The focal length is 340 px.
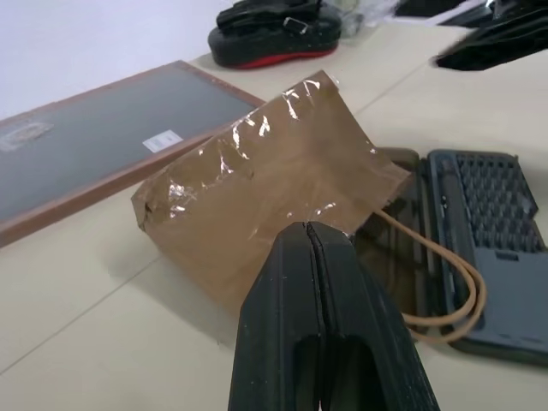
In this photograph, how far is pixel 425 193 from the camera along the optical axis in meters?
0.302

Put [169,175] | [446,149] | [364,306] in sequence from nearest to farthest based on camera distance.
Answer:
1. [364,306]
2. [169,175]
3. [446,149]

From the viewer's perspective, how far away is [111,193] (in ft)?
1.205

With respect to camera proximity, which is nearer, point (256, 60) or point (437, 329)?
point (437, 329)

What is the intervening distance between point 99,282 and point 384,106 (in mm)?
393

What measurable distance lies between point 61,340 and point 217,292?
0.122 m

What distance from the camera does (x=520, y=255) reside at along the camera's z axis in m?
0.242

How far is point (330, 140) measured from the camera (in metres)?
0.312

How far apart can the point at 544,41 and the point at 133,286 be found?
32.8 cm

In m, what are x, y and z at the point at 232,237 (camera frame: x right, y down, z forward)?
(-0.031, 0.024, 0.255)

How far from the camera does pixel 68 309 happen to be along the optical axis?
261 millimetres

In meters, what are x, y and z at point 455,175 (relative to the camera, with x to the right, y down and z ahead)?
(0.167, -0.028, 0.305)

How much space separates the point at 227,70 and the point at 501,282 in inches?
21.39

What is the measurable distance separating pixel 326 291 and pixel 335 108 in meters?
0.281

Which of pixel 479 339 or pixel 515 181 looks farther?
pixel 515 181

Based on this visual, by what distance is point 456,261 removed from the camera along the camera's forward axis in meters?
0.231

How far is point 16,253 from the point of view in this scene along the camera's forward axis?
12.40 inches

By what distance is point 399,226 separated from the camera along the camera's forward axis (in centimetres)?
27.0

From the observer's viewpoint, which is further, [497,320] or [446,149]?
[446,149]

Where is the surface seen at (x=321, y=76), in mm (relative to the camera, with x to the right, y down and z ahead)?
(45, -123, 316)

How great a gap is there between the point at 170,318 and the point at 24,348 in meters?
0.107

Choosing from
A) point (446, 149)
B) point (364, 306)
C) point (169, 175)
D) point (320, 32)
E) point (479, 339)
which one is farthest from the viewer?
point (320, 32)

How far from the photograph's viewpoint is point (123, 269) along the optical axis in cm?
28.5
